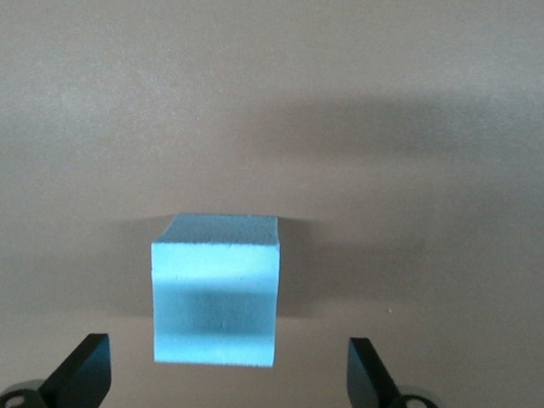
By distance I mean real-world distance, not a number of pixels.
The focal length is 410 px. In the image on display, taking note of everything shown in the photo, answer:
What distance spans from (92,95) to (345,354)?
214mm

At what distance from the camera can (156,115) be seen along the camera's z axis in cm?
22.1

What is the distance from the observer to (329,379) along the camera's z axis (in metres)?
0.256

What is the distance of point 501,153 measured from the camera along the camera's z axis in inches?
9.03

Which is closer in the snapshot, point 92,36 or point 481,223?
point 92,36

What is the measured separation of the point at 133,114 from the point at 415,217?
0.557 feet

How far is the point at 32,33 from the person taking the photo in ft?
0.694

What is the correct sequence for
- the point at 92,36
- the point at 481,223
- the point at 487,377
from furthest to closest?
1. the point at 487,377
2. the point at 481,223
3. the point at 92,36

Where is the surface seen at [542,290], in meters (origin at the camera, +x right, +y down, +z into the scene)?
(0.161, 0.052, 0.246)

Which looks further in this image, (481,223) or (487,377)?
(487,377)

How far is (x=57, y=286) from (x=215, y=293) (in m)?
0.121

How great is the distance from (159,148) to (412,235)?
15.4cm

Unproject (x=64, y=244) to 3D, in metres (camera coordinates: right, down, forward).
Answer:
(-0.124, 0.024, 0.235)

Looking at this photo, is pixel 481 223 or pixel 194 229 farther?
pixel 481 223

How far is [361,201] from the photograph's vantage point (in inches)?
9.18

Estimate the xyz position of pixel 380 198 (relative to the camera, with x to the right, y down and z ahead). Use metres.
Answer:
(0.062, -0.003, 0.233)

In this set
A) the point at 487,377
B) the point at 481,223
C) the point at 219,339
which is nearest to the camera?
the point at 219,339

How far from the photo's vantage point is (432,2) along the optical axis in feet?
0.698

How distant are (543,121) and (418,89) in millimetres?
72

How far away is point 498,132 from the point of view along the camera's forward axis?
0.227 m

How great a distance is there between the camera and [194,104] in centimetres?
22.1

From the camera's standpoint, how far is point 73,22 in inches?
8.30

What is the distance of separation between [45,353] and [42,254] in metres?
0.067
